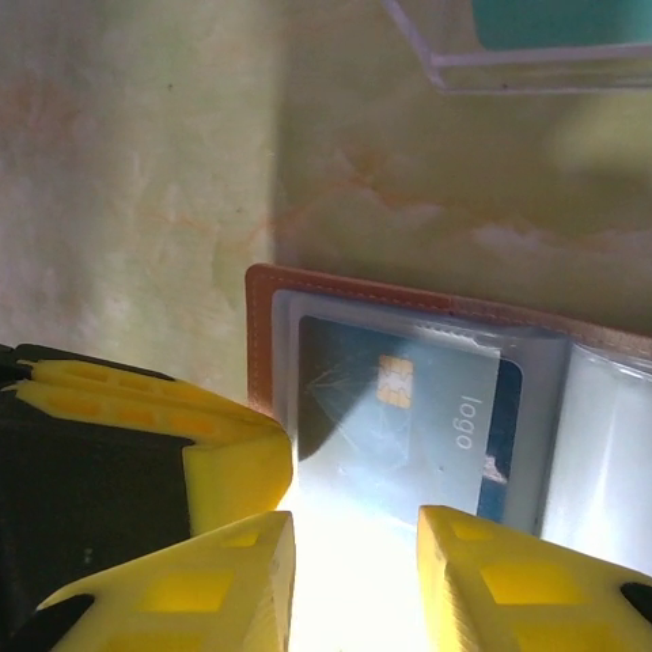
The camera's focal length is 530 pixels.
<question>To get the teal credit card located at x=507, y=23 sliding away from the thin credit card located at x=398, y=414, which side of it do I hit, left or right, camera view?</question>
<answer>left</answer>
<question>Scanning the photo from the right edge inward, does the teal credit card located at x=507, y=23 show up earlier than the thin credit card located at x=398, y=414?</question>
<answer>yes</answer>
